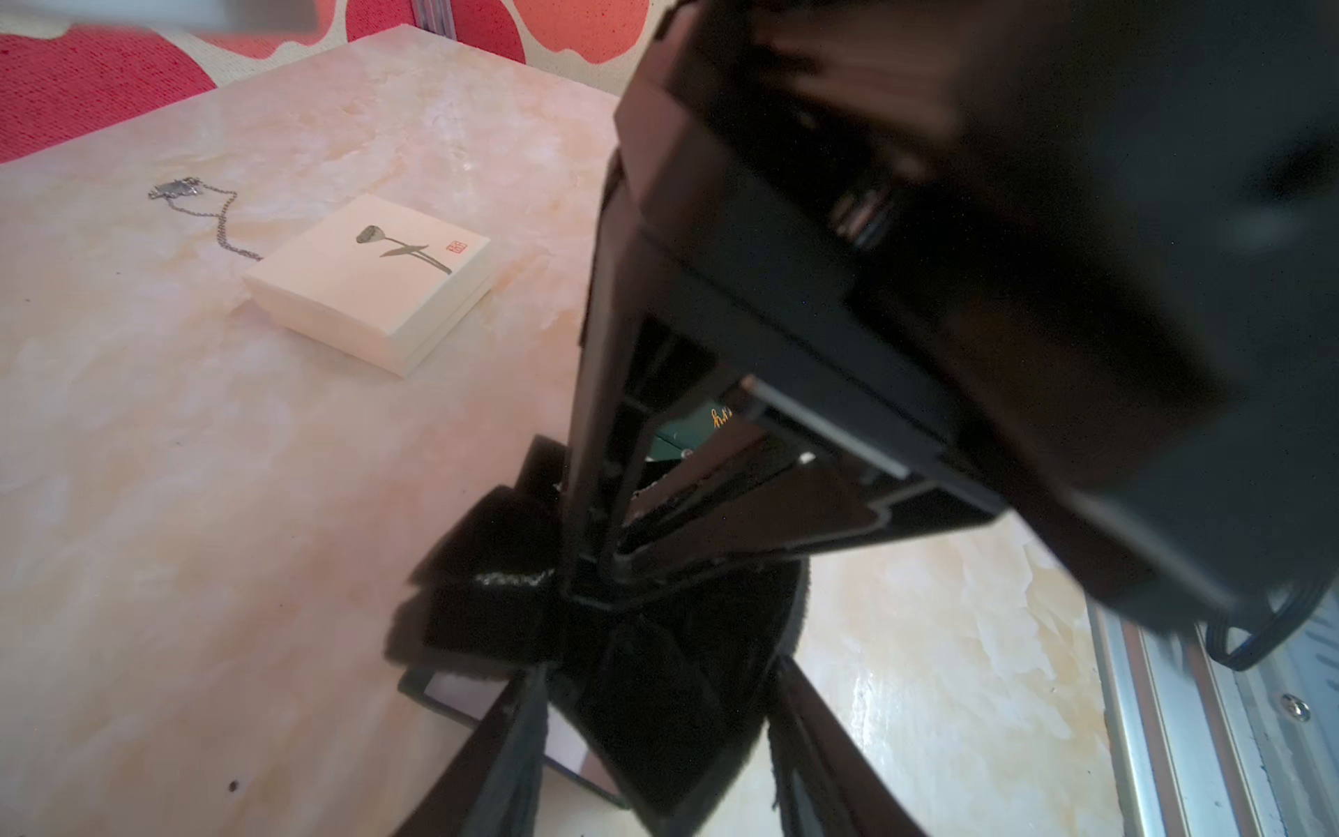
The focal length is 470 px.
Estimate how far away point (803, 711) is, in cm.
7.7
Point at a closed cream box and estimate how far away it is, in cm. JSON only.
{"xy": [370, 280], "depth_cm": 24.6}
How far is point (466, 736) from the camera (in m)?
0.170
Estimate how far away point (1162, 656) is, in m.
0.219
